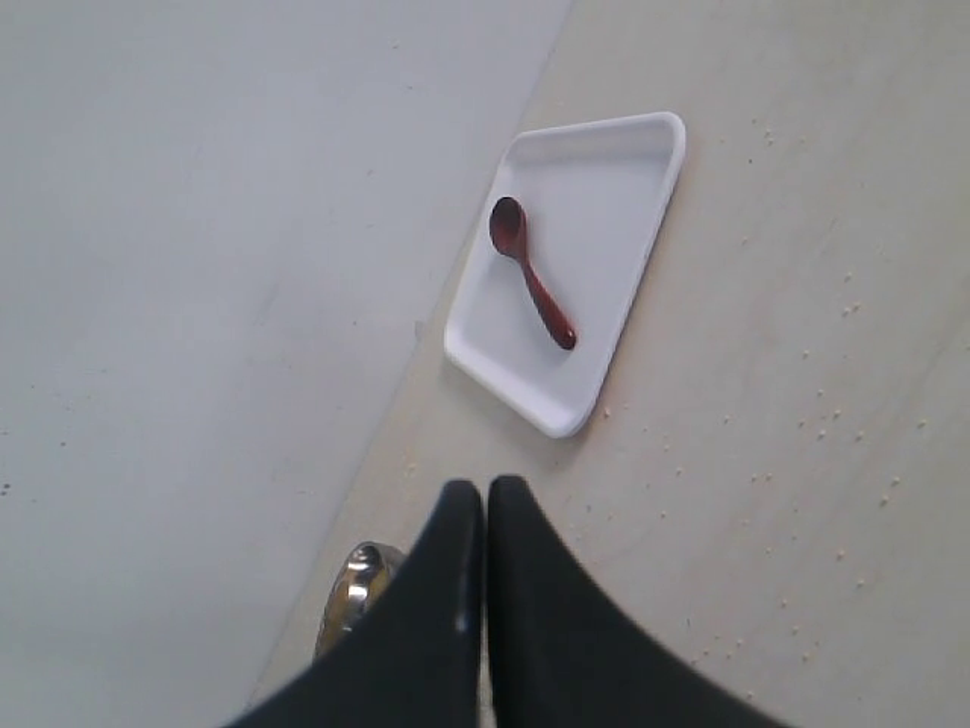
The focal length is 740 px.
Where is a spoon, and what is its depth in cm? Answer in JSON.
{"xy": [506, 223], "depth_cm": 59.3}
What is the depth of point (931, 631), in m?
0.227
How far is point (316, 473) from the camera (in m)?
0.782
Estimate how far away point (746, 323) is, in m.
0.336
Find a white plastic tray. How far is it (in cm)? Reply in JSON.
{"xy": [591, 182], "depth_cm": 50.7}
